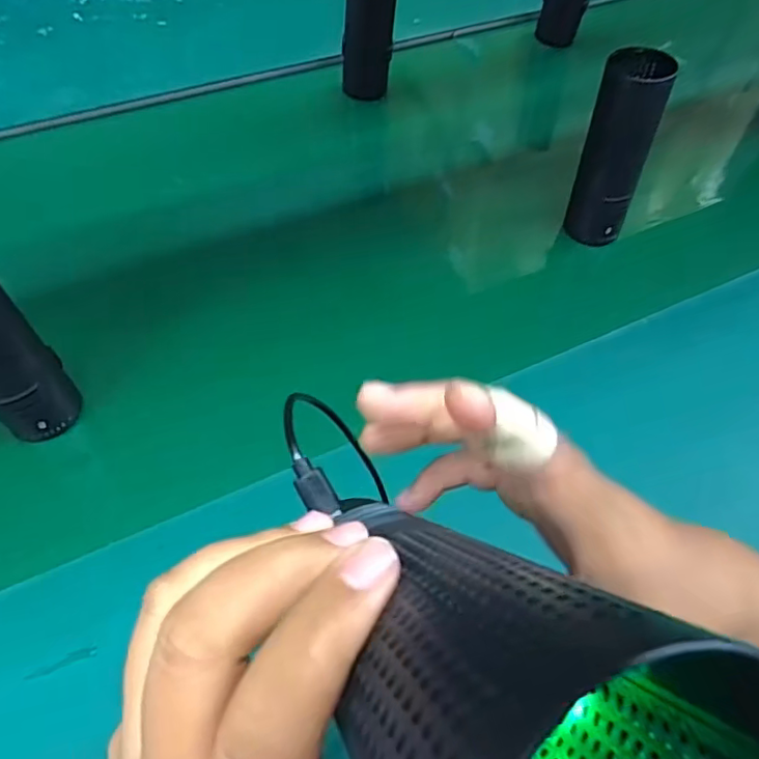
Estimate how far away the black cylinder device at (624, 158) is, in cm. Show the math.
Opposite edges: (649, 48), (579, 243)
Real size ≈ 18.5 cm
Size in pixels = sqrt((649 - 579)^2 + (243 - 48)^2) = 207 px
Focal length ≈ 620 px
Depth = focal length * real size / size in pixels = 620 * 18.5 / 207 = 55.4 cm
